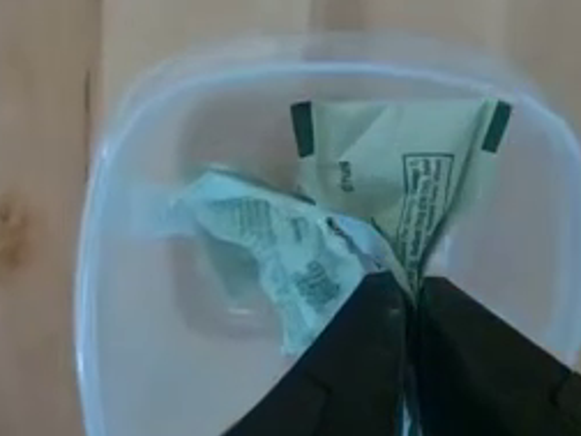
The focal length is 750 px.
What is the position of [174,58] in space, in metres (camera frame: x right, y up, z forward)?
(-0.024, 0.034, 0.159)

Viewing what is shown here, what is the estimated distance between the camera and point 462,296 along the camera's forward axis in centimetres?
9.8

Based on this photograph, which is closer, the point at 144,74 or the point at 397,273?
the point at 397,273

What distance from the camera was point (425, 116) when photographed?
10.1 cm

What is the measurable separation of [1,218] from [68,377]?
0.039 metres

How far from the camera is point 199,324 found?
0.575 ft

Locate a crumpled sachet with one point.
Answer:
(261,245)

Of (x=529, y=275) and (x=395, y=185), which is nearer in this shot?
(x=395, y=185)

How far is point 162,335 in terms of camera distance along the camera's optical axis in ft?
0.574

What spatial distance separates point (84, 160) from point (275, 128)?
0.136 feet

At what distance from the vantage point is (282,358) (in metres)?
0.180

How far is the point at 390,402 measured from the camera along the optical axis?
7.0 cm

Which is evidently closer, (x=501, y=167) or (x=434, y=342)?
(x=434, y=342)

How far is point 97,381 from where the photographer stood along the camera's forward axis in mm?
176

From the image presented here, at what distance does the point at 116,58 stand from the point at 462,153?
0.085 metres

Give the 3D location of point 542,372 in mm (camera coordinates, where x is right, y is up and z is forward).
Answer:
(25, -15, 74)

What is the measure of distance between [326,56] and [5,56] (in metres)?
0.066

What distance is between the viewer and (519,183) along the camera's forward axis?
0.181m
